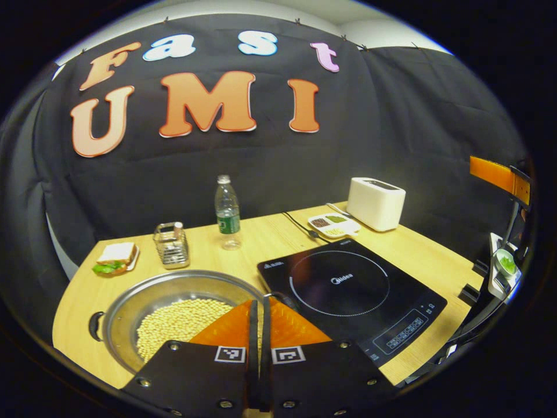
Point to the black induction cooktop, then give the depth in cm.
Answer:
(349, 287), 29.7 cm

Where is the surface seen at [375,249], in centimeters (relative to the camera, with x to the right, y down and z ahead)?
(28.4, 13.1, 47.7)

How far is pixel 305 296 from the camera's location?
0.282m

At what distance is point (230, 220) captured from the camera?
1.608ft

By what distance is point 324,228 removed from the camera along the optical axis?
58.5 cm

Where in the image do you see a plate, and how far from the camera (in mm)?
(133, 262), 387 mm

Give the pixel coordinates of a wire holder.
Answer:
(170, 244)

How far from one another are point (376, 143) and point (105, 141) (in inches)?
47.63

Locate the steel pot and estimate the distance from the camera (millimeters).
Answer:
(145, 299), 239 millimeters

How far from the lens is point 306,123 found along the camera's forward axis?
755 mm

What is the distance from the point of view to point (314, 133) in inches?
31.24

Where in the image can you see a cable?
(300, 223)

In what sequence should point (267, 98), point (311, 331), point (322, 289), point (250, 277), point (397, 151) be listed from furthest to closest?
1. point (397, 151)
2. point (267, 98)
3. point (250, 277)
4. point (322, 289)
5. point (311, 331)

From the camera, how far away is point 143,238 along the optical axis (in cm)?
53.7

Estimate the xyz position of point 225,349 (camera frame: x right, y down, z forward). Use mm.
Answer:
(-25, 87, 70)

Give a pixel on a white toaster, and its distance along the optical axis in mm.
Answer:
[376, 203], 554 mm

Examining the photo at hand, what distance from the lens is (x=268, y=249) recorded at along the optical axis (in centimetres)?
52.3

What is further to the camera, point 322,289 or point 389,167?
point 389,167

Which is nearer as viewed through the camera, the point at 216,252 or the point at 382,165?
the point at 216,252

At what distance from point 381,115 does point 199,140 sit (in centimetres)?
85.8

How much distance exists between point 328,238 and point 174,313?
0.477 m

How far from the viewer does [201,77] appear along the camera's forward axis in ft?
1.613

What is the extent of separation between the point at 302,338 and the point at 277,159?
77.6cm
